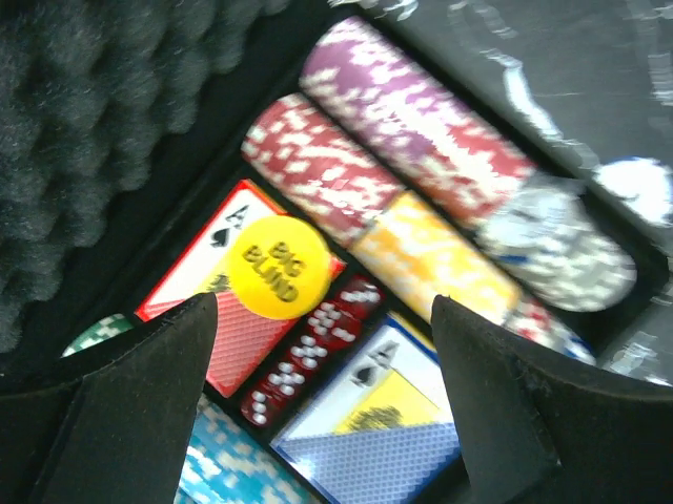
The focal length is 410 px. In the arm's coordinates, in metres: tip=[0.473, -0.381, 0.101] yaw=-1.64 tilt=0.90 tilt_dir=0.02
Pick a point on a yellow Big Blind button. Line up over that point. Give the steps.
Yellow Big Blind button: at (279, 259)
Going straight down, the gripper lands at: (336, 294)
Error right in the picture ≈ -0.027 m
Error up in the picture ≈ 0.016 m
Picture right, in the arm's axes = (cos(yaw), sin(yaw)) = (cos(-1.64), sin(-1.64)) = (-0.069, -0.998)
Picture up, in the arm's axes = (-sin(yaw), cos(yaw)) = (0.998, -0.069)
Move = error right × picture right + error up × picture up = -0.027 × (-0.069, -0.998) + 0.016 × (0.998, -0.069) = (0.018, 0.026) m
Goal = tip + move = (0.473, -0.381) + (0.018, 0.026) = (0.491, -0.355) m
Length of the move = √(0.018² + 0.026²) = 0.032 m
Lined up to begin with (within 0.02 m)? 0.032 ≥ 0.02, so no
